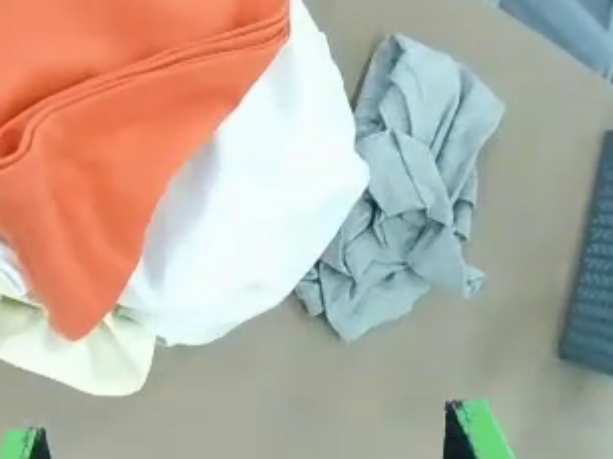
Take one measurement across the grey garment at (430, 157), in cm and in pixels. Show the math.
Real size ≈ 24.2 cm
Edge pixels: (376, 324), (460, 66)
Size in the image = sqrt((460 - 376)^2 + (324 - 66)^2) = 271 px
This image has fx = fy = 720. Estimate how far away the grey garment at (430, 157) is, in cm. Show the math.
Distance from the camera = focal length * real size / size in the image = 720 * 24.2 / 271 = 64.3 cm
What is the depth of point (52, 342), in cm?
37.7
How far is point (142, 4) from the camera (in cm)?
34.0
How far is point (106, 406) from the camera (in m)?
0.544
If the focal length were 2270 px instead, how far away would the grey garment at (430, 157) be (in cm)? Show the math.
Distance from the camera = focal length * real size / size in the image = 2270 * 24.2 / 271 = 202.7 cm
